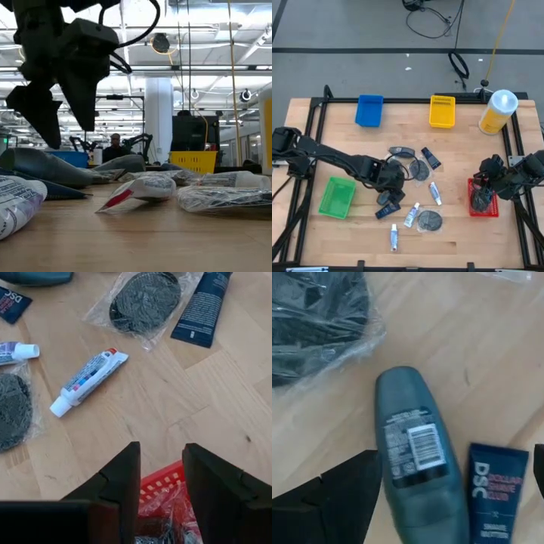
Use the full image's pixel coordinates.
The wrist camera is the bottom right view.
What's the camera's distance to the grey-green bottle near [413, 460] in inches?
In this image, the depth of the grey-green bottle near [413, 460] is roughly 5.1 inches.
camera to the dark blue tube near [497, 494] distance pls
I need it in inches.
The photo places the dark blue tube near [497, 494] at a depth of 6.3 inches.
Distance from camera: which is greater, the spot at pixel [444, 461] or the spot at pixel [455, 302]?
Of the spot at pixel [444, 461] and the spot at pixel [455, 302], the camera is farther from the spot at pixel [455, 302].
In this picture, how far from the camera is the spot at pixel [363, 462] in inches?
In this image, the depth of the spot at pixel [363, 462] is roughly 3.5 inches.
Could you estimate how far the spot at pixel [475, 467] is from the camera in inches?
The camera's distance to the spot at pixel [475, 467] comes out to 6.4 inches.
